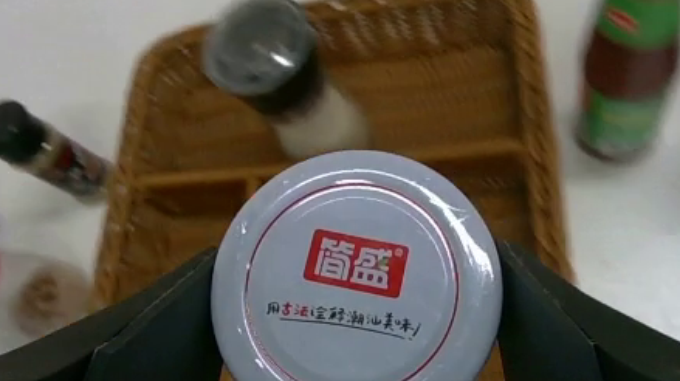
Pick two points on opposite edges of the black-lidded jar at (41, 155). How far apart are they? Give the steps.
True span ≈ 3.5 cm
Endpoints: (33, 173), (54, 129)
Apparent span = sqrt((54 - 33)^2 + (173 - 129)^2) = 49 px
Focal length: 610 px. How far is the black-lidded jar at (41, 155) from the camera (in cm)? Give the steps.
Depth = focal length * true span / apparent span = 610 * 3.5 / 49 = 43.6 cm
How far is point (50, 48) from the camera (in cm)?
57.5
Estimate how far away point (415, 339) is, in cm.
12.6
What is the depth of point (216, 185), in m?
0.40
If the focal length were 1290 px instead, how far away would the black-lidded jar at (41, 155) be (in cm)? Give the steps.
Depth = focal length * true span / apparent span = 1290 * 3.5 / 49 = 92.1 cm
